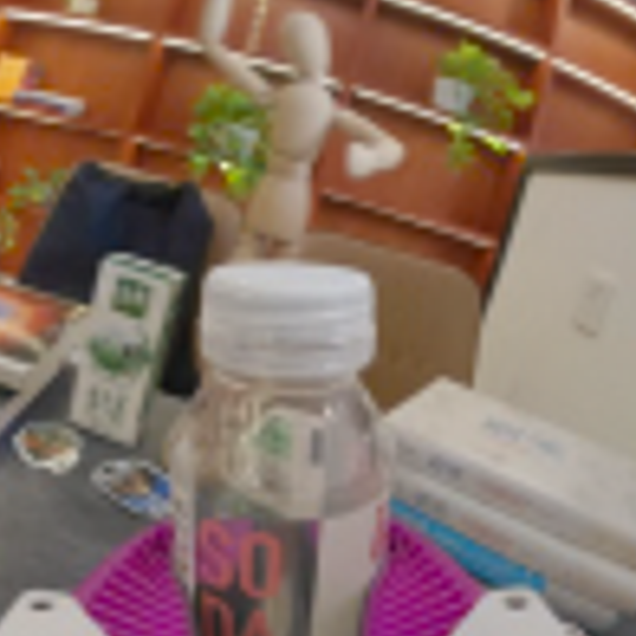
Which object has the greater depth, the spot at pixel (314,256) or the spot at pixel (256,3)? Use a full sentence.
Checking the spot at pixel (314,256) against the spot at pixel (256,3), the farther from the camera turns out to be the spot at pixel (256,3).
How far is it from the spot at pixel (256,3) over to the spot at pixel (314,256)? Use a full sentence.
The spot at pixel (314,256) lies at a distance from the spot at pixel (256,3) of about 166 cm.
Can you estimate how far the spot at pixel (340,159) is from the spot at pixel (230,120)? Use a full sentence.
The estimated distance from the spot at pixel (340,159) to the spot at pixel (230,120) is 48 cm.
